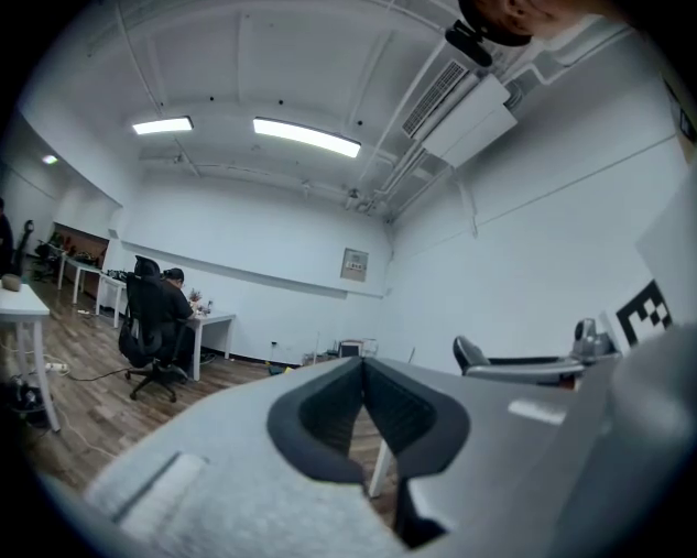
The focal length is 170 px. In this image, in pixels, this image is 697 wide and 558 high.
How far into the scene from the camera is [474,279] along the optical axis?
1318mm

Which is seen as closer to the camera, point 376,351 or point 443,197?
point 443,197

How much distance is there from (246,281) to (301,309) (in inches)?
38.42

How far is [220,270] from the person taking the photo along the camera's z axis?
2278mm

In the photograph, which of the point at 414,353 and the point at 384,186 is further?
the point at 384,186

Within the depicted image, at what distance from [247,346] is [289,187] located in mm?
2697

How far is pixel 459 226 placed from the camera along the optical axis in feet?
5.12

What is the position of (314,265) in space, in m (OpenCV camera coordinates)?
(-0.544, -0.211, 2.621)

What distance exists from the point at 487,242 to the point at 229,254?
10.786 ft

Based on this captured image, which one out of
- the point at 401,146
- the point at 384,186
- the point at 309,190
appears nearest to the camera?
the point at 401,146

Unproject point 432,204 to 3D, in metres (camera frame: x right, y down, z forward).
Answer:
(1.160, -1.045, 2.049)

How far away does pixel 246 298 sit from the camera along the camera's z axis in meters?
2.35

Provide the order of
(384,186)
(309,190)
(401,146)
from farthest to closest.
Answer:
1. (309,190)
2. (384,186)
3. (401,146)

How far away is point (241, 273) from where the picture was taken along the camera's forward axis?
2.37 metres

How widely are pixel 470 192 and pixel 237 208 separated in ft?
10.92

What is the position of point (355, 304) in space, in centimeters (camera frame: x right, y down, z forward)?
(11.0, 42.3, 274.8)

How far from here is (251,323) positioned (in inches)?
91.66

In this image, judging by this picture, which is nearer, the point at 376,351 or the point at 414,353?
the point at 414,353

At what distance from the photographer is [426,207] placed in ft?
7.09

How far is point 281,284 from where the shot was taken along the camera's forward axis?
2514 millimetres

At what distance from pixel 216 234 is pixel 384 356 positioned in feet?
10.88

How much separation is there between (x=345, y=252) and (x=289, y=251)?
0.92 meters

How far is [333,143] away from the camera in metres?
1.42
